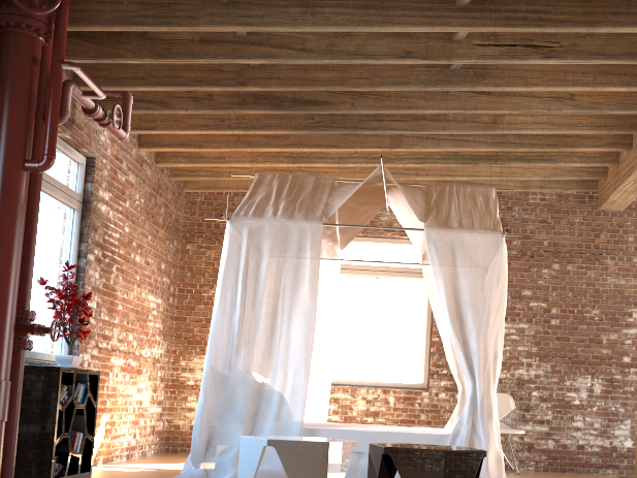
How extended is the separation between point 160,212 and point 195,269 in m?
1.04

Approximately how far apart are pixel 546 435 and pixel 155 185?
521 centimetres

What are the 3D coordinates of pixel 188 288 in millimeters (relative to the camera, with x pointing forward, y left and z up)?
(11013, 1517, -596)

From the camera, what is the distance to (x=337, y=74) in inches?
297

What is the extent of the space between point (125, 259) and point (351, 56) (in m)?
3.43

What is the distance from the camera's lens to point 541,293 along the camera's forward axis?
1057 cm

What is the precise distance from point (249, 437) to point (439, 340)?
20.0 ft

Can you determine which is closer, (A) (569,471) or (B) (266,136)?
(B) (266,136)

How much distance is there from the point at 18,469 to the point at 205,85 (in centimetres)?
326

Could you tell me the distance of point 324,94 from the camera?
8.13 metres

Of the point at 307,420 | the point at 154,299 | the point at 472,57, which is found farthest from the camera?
the point at 154,299

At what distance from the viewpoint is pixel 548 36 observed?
680 centimetres

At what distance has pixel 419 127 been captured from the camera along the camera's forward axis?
28.2ft

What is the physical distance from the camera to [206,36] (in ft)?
23.2

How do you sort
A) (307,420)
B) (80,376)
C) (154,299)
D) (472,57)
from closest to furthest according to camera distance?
(472,57) → (80,376) → (307,420) → (154,299)

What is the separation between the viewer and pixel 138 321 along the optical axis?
9619mm

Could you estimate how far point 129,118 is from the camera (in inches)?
311

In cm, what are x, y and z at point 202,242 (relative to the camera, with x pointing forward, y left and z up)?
(1110, 135, -5)

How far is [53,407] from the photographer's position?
22.2 feet

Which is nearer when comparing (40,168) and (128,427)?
(40,168)

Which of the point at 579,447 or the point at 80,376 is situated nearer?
the point at 80,376

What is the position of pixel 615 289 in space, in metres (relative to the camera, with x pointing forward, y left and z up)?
(10.49, -3.52, -0.58)

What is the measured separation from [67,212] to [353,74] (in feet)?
8.63
